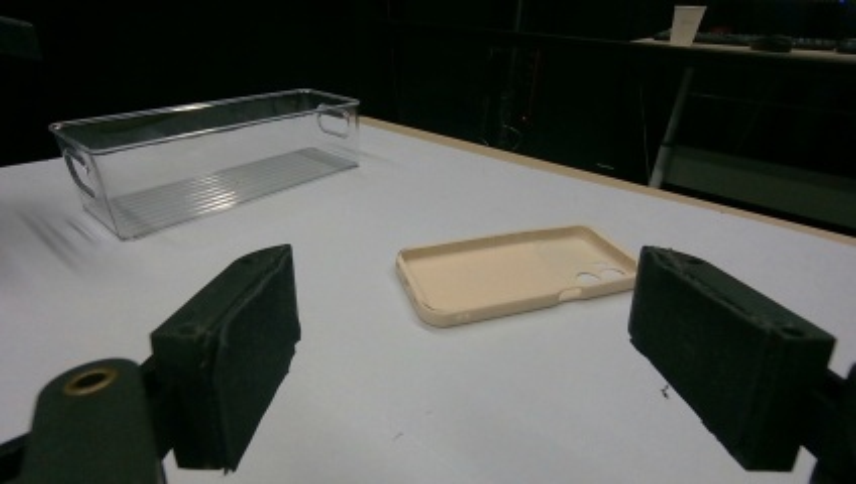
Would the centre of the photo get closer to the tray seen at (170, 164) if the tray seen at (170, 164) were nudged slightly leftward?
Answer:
no
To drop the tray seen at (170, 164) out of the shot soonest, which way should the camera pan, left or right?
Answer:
right
